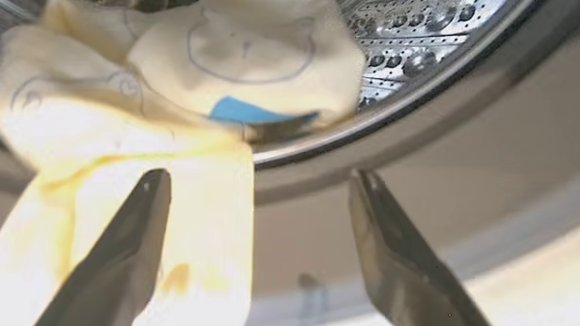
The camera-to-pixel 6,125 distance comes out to 18.3 cm.
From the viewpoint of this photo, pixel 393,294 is 8.4 cm away.
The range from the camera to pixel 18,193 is 17.7 cm.
